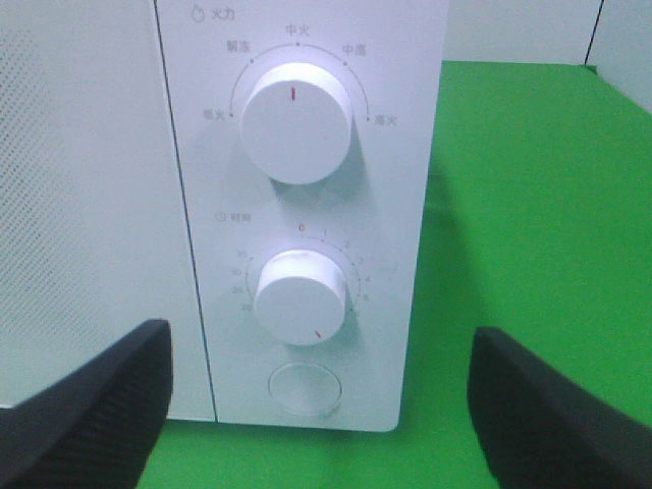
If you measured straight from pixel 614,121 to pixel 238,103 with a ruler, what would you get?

0.667 metres

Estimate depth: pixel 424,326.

0.350 metres

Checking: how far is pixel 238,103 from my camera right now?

0.174 metres

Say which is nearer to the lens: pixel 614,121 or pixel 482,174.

Pixel 482,174

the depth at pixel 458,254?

0.425 metres

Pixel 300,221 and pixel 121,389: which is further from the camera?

Pixel 300,221

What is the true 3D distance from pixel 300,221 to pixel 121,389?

0.118 metres

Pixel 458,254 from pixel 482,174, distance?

0.158 metres

